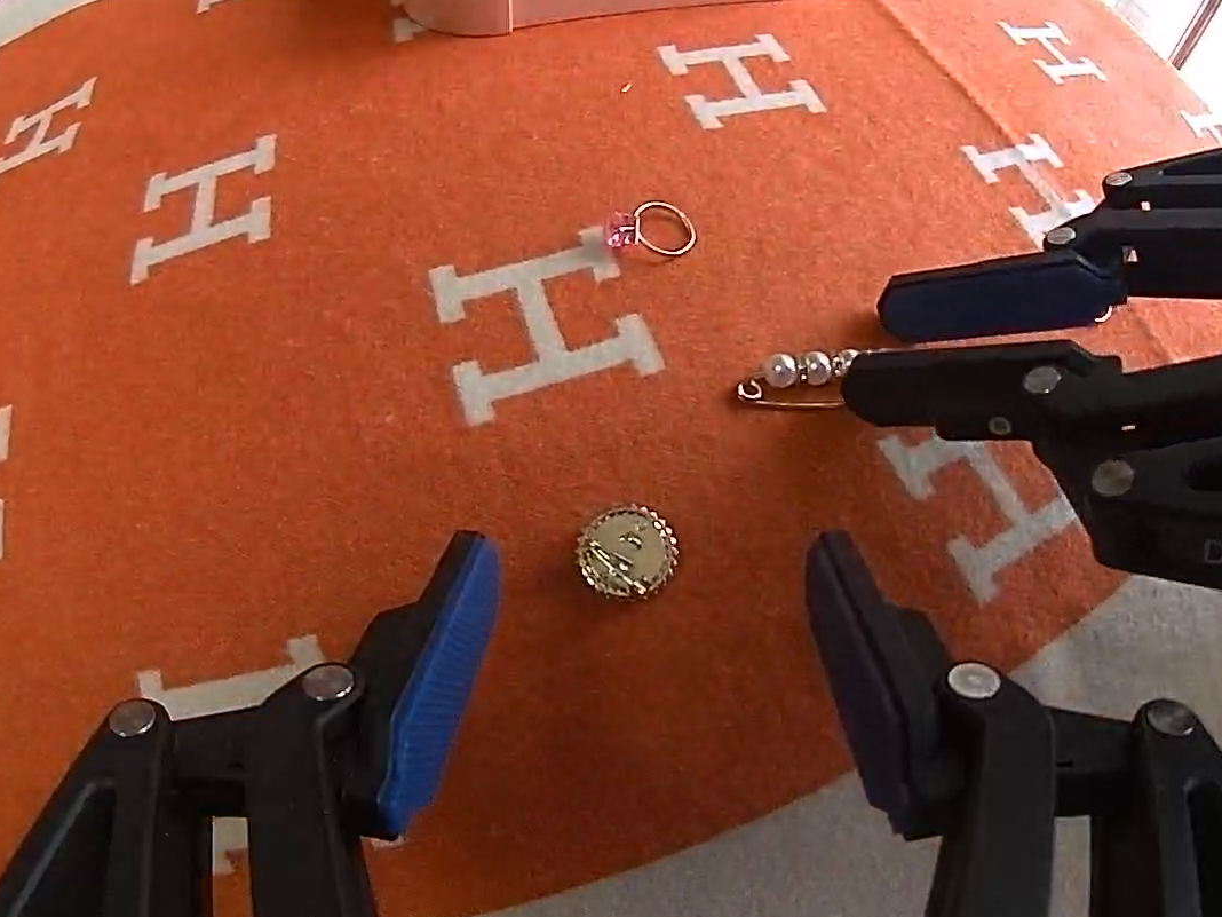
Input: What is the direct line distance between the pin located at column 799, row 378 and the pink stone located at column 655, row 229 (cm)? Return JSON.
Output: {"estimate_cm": 5.5}
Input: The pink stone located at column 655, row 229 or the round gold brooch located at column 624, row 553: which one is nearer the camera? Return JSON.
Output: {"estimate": "round gold brooch"}
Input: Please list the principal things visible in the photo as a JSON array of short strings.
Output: ["ring with pink stone", "pin with white pearl-like beads", "round gold-coloured ornament", "orange cloth with pale H pattern", "pink object at the top edge", "black gripper with blue pads at the bottom", "second black gripper at the right"]
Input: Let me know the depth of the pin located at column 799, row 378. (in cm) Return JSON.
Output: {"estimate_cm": 15.9}
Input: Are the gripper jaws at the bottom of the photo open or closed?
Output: The gripper jaws at the bottom are open.
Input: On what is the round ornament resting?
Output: On the patterned orange cloth
